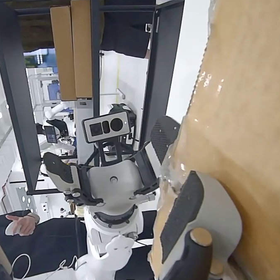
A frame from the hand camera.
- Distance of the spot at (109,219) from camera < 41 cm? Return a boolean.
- True
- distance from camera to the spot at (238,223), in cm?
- Approx. 8.6 cm.
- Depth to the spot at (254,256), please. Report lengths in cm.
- Approx. 8.4 cm.
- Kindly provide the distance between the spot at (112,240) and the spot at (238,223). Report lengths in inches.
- Approx. 10.6 in.
